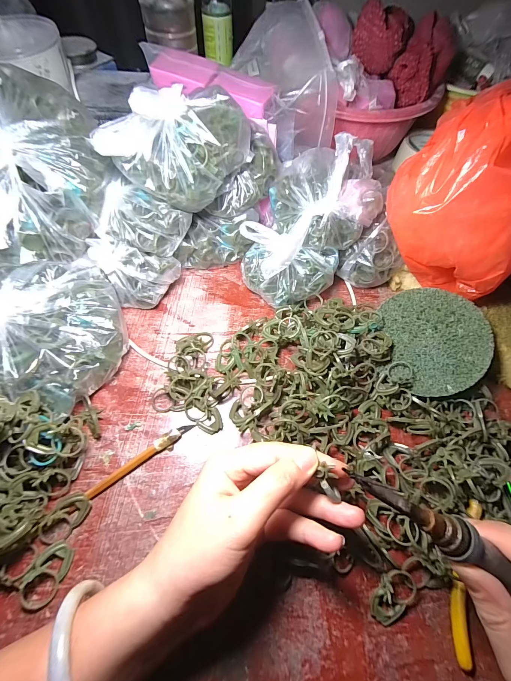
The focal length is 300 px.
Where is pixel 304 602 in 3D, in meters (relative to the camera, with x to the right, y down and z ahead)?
(0.037, 0.195, 0.219)

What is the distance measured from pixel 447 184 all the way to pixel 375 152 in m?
0.274

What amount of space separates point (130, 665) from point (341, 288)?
365 mm

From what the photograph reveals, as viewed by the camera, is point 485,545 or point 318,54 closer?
point 485,545

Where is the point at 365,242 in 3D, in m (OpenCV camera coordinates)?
(0.123, -0.109, 0.330)

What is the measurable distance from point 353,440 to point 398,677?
0.155m

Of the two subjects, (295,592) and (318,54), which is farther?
(318,54)

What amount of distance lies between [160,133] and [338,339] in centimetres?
25.0

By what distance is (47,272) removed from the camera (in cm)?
28.0

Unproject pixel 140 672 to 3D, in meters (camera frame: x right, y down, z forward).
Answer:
(-0.064, 0.185, 0.164)

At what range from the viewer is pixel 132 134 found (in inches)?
10.45

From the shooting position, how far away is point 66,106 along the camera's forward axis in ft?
0.922

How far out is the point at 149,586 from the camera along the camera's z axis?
0.160 m

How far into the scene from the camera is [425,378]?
0.285 meters

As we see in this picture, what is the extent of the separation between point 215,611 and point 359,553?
0.117 meters

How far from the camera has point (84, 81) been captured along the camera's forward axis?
1.353 feet

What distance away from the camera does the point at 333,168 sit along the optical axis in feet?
0.979

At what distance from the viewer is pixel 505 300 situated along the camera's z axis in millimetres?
314

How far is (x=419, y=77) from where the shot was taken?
38.0cm

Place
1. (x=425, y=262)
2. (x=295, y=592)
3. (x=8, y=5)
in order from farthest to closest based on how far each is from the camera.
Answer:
(x=8, y=5), (x=425, y=262), (x=295, y=592)

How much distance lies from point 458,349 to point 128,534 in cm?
33.3

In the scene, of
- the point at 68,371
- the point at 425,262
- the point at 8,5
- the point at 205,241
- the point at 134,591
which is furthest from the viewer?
the point at 8,5

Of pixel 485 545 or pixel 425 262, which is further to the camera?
pixel 425 262
